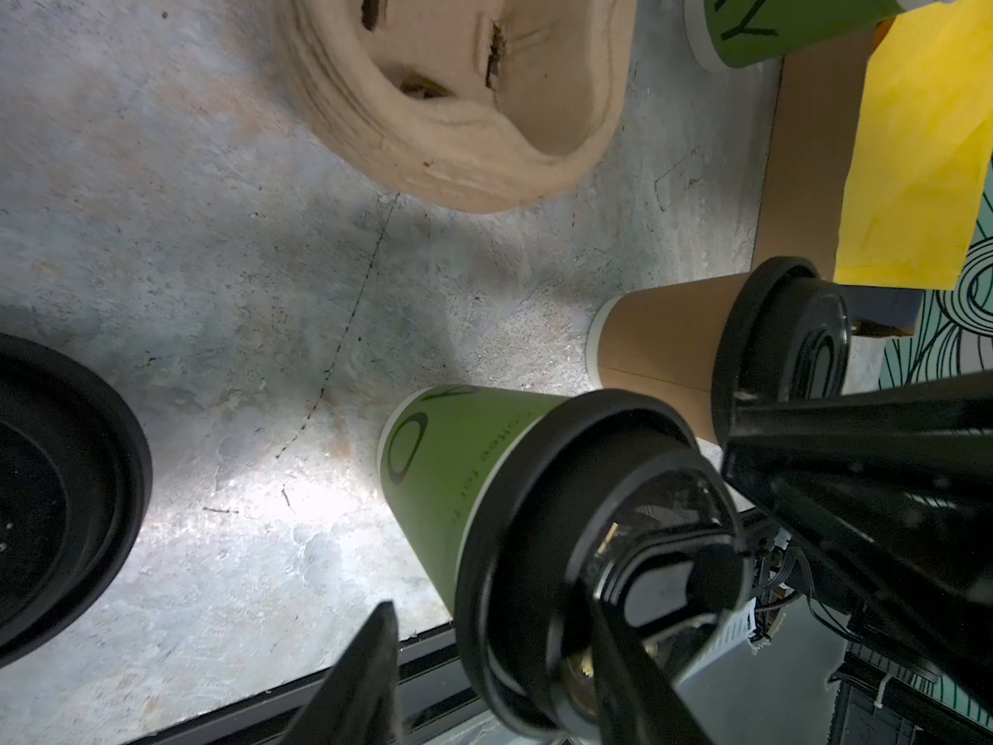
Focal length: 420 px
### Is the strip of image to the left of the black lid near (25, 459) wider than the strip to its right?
no

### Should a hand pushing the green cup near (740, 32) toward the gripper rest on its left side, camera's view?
no

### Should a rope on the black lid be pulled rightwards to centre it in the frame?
yes

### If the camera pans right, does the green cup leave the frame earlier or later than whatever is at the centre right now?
later

